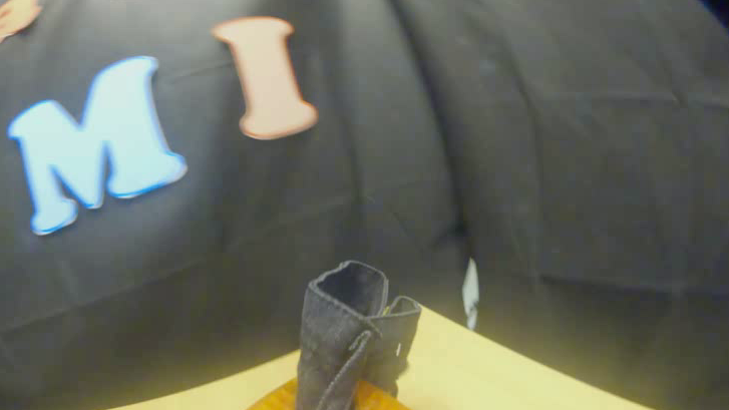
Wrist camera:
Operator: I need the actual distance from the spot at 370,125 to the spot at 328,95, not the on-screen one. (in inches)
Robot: 4.8 inches.
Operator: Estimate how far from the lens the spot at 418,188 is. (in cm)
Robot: 78.2 centimeters.
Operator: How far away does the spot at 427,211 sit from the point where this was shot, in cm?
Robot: 80.0 centimeters.
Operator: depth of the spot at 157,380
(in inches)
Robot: 20.4 inches.
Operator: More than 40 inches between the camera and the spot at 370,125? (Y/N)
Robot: N.
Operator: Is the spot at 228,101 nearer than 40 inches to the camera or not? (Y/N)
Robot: Y.
